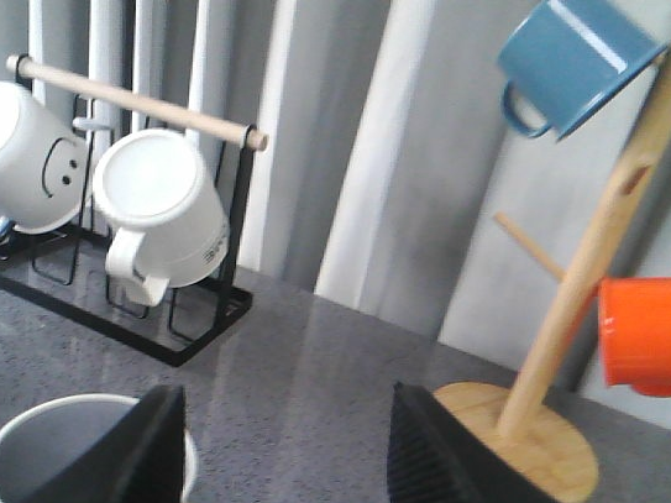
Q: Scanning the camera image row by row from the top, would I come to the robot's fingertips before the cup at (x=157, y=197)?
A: No.
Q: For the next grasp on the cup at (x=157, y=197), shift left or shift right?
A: Left, I think.
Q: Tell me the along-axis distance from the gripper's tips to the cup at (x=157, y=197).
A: 30.4 cm or so.
